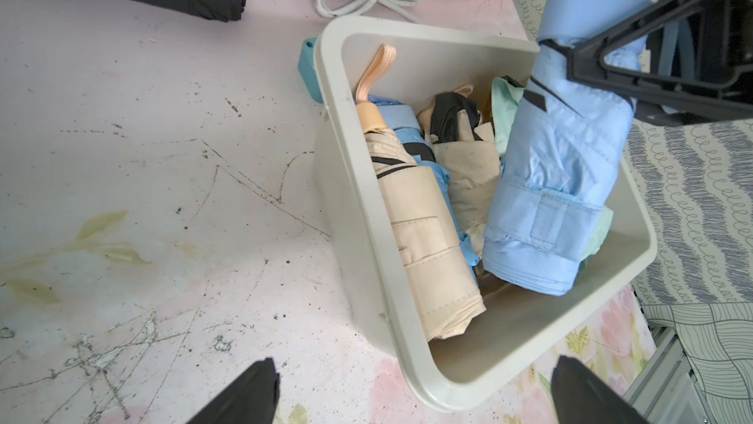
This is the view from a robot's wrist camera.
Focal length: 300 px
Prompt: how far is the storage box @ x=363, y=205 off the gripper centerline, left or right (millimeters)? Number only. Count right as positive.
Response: -26

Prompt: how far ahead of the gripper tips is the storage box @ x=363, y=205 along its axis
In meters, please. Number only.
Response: 0.072

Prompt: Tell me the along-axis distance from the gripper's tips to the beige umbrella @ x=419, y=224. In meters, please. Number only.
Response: 0.099

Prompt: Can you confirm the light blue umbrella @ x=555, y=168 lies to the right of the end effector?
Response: yes

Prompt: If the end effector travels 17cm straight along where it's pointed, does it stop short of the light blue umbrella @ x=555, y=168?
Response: no

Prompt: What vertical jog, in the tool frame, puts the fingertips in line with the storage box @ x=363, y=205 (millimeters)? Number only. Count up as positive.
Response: 21

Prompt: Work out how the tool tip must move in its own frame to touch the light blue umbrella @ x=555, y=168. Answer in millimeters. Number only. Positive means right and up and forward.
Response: (80, 28, 101)

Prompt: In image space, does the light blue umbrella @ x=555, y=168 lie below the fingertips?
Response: no

